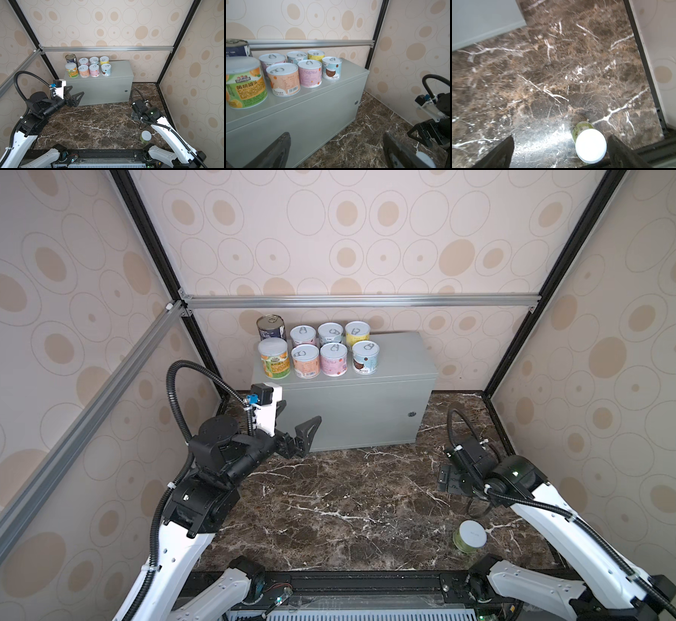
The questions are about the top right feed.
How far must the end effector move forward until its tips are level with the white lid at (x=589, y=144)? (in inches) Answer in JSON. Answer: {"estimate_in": 3.4}
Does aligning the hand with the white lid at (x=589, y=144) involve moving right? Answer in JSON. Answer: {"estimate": true}
